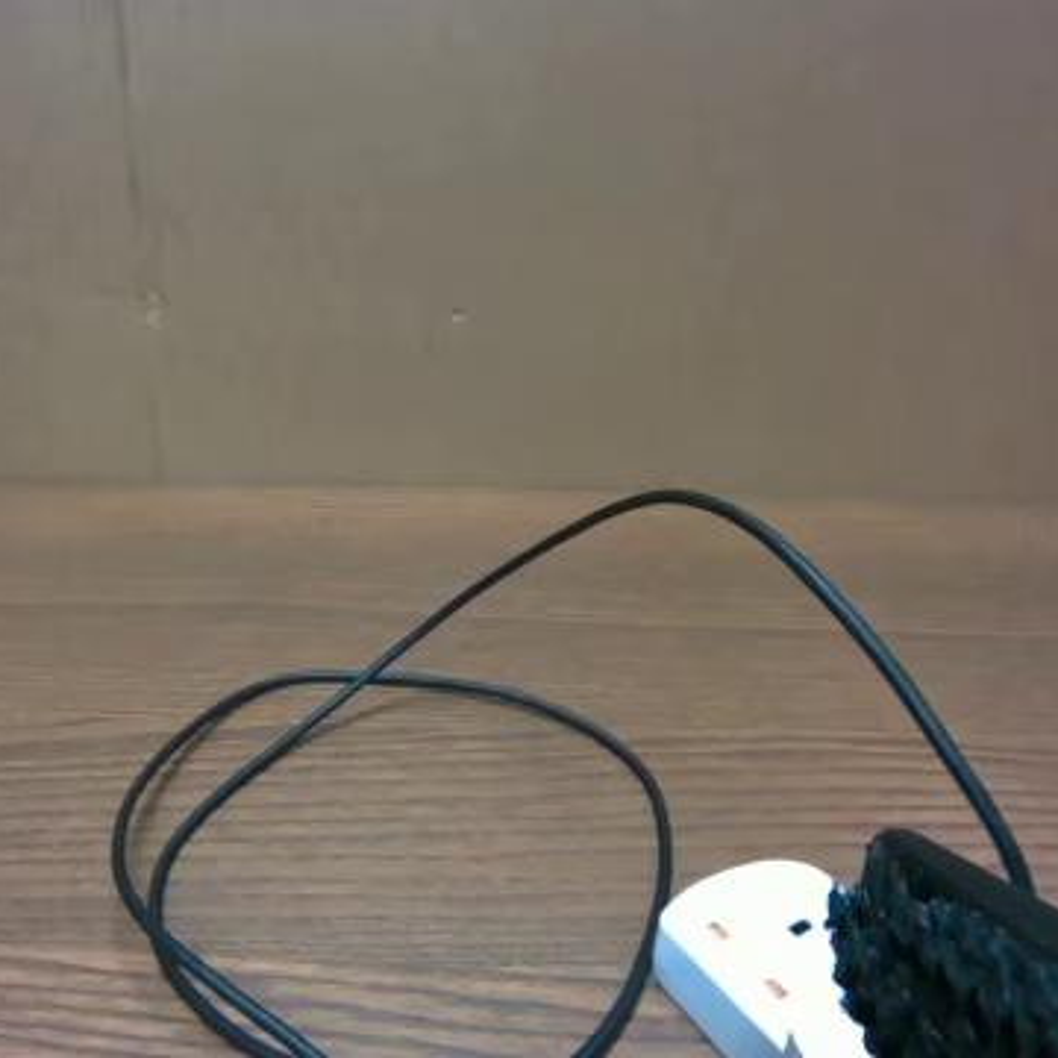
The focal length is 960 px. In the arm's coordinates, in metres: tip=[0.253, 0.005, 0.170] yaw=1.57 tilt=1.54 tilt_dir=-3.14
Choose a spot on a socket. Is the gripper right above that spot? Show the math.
Socket: at (745, 956)
Spot straight below the gripper: below the image
Error right in the image ≈ 0.100 m
Error up in the image ≈ 0.121 m
Image right, in the arm's axes = (cos(yaw), sin(yaw)) = (cos(1.57), sin(1.57)) = (0.001, 1.000)
Image up, in the arm's axes = (-sin(yaw), cos(yaw)) = (-1.000, 0.001)
Move = error right · image right + error up · image up = 0.100 · (0.001, 1.000) + 0.121 · (-1.000, 0.001) = (-0.121, 0.100) m
Target = tip + move = (0.253, 0.005) + (-0.121, 0.100) = (0.132, 0.105) m
Length of the move = √((-0.121)² + 0.100²) = 0.157 m
Lined up (within 0.02 m)? 0.157 ≥ 0.02, so no
